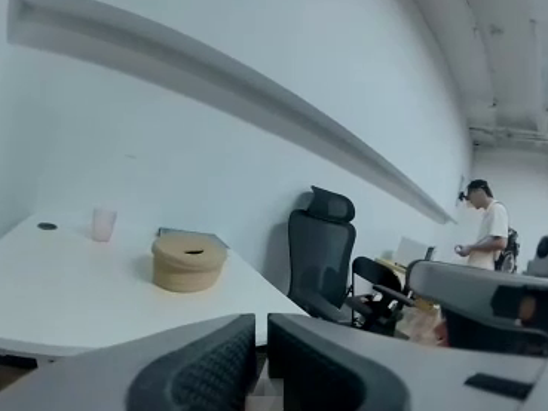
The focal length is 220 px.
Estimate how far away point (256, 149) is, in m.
1.054
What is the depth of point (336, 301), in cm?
121.3
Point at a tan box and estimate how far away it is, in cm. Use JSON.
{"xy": [189, 264], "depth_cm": 51.7}
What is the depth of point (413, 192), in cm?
210.3
